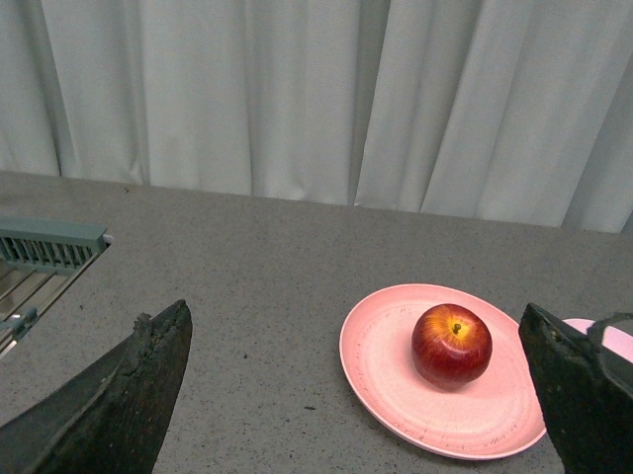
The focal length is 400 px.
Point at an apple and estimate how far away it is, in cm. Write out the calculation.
Pixel: (451, 341)
Opposite edges: (421, 375), (478, 317)
Span in the image = √((478 − 421)² + (375 − 317)²) = 81 px
Real span ≈ 8.3 cm
Depth = focal length × real span ÷ span in the image = 400 × 8.3 ÷ 81 = 41.0 cm
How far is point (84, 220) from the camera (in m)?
0.67
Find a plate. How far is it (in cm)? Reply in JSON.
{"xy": [491, 419], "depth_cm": 38.5}
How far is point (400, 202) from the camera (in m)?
0.75
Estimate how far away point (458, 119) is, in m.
0.63
